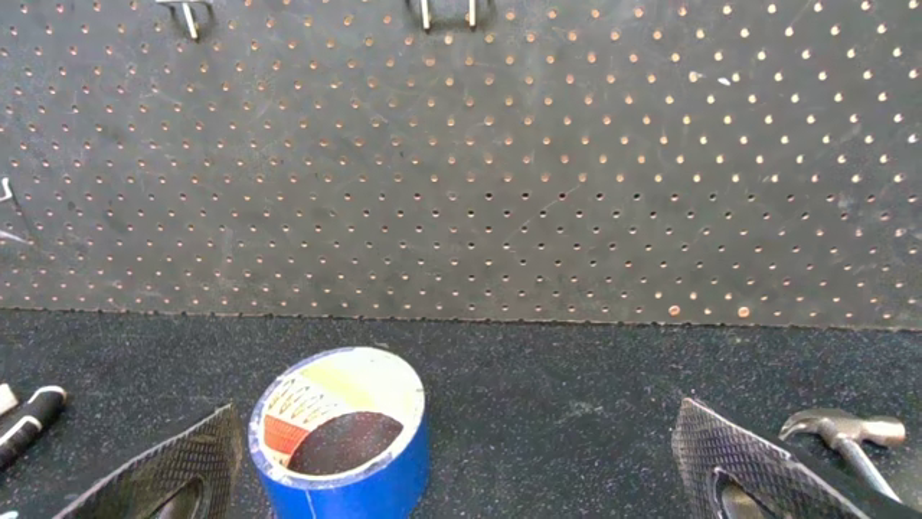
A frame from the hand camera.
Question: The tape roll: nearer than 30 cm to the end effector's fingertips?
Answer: Yes

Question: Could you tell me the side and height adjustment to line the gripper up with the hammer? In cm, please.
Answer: right: 21.1 / down: 13.0

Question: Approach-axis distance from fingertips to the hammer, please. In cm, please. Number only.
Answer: 11.5

